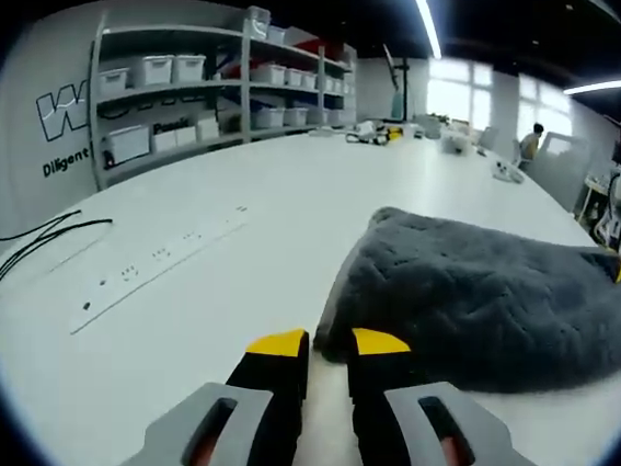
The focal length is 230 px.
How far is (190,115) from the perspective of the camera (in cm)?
232.6

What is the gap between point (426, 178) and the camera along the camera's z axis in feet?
1.502

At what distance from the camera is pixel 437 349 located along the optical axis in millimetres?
99

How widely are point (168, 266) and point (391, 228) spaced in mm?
208

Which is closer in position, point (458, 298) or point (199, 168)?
point (458, 298)

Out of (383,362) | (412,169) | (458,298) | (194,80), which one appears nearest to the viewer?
(383,362)

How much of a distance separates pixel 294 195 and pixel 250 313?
0.764 ft

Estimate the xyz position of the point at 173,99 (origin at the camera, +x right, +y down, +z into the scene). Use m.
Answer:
(-1.650, -1.545, 2.050)

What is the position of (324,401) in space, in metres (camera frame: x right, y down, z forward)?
(0.006, 0.088, 0.098)

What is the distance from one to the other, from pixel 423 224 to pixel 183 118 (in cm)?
300.4

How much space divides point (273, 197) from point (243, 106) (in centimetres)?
233.9

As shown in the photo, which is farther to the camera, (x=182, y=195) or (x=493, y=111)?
(x=493, y=111)

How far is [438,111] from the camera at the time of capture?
4.666 metres

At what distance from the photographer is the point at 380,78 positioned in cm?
491.0

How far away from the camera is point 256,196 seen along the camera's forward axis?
35.9 centimetres

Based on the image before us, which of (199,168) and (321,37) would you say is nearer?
(199,168)

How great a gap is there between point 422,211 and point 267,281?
0.235 m

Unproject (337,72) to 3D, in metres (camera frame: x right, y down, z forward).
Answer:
(0.535, -3.462, 4.145)

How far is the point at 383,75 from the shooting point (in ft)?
15.864

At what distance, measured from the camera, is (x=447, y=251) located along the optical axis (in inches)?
5.19

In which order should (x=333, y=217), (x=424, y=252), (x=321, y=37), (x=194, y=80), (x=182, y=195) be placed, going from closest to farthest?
(x=424, y=252)
(x=333, y=217)
(x=182, y=195)
(x=194, y=80)
(x=321, y=37)

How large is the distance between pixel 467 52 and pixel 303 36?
13.142 ft

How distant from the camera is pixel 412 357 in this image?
75 millimetres
